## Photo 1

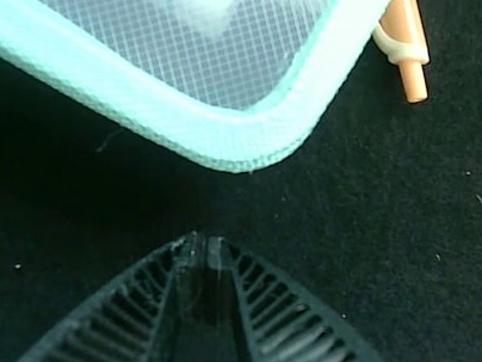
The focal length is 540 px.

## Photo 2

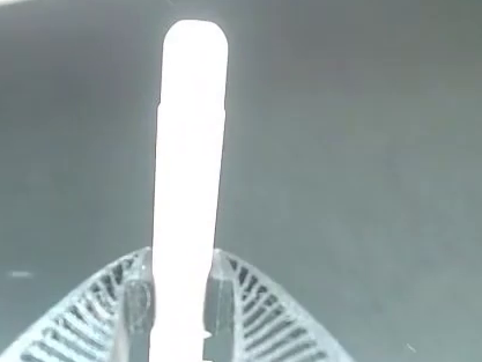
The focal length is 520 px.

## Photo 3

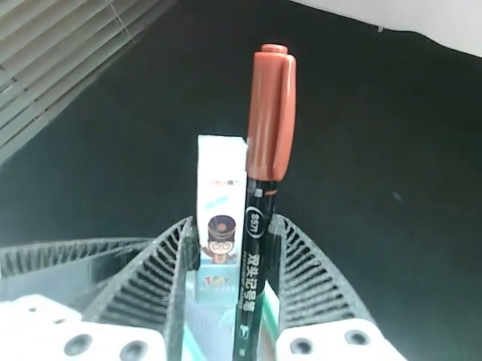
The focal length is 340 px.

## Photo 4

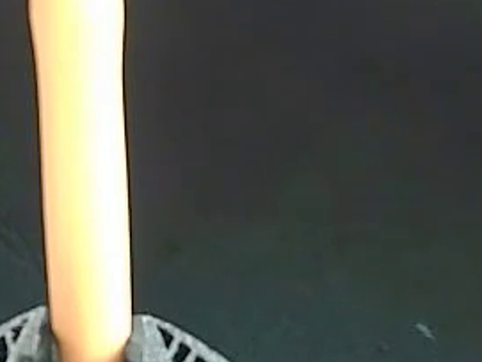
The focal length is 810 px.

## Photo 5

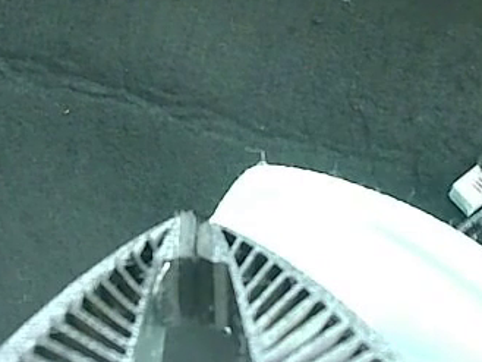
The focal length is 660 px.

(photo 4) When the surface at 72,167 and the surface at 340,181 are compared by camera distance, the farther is the surface at 340,181.
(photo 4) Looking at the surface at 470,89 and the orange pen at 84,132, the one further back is the surface at 470,89.
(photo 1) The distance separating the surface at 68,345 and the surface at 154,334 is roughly 0.6 in.
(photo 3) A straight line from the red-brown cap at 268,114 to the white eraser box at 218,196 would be 1.4 in long.
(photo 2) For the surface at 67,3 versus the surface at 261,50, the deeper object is the surface at 67,3.
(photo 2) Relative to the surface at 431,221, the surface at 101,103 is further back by 3.2 in.
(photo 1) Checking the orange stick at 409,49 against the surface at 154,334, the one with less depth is the surface at 154,334.
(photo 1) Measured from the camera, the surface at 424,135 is 6.7 in away.
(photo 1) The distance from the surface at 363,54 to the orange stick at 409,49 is 0.6 in.
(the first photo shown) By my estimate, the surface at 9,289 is 5.9 in from the camera.
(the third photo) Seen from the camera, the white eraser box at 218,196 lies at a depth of 4.9 in.
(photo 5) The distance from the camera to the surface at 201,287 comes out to 4.9 in.
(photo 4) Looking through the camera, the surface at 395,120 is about 20.3 in away.
